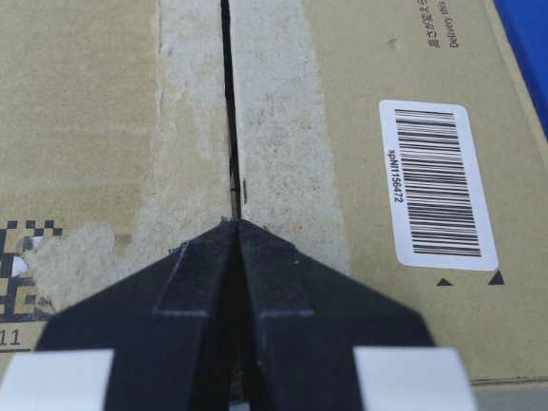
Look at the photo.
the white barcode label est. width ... 3 cm
